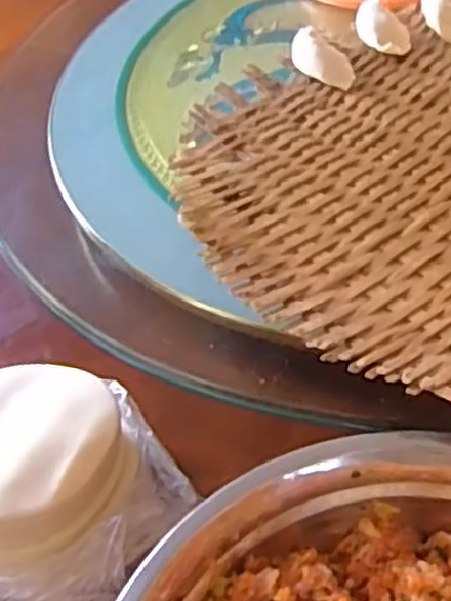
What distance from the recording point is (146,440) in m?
0.400

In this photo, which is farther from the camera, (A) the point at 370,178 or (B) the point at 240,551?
(A) the point at 370,178

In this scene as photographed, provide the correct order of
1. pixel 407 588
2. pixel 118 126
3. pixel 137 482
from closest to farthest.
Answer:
1. pixel 407 588
2. pixel 137 482
3. pixel 118 126

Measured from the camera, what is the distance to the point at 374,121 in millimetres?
522

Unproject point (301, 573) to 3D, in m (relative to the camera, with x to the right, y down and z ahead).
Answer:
(0.032, 0.114, 0.308)

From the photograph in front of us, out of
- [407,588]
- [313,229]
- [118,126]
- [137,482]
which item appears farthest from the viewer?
[118,126]

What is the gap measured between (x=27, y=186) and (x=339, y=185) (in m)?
0.219

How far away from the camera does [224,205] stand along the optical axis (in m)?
0.447

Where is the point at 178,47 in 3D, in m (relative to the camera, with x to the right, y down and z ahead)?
(-0.037, -0.208, 0.651)

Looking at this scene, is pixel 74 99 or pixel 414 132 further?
pixel 74 99

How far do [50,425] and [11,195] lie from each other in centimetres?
23.7

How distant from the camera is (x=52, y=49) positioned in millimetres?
664

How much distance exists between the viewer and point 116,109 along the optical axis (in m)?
0.596

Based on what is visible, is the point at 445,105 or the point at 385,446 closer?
the point at 385,446

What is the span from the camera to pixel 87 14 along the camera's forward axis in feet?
2.332

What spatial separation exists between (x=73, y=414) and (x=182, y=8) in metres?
0.468

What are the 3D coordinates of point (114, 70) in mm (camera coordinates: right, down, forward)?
(-87, -183, 631)

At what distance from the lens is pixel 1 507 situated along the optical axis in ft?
1.068

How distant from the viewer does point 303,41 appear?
22.02 inches

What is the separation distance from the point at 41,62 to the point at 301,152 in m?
0.268

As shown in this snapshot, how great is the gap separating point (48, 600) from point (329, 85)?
388 mm

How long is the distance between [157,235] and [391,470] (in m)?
0.230

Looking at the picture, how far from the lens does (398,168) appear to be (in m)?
0.481
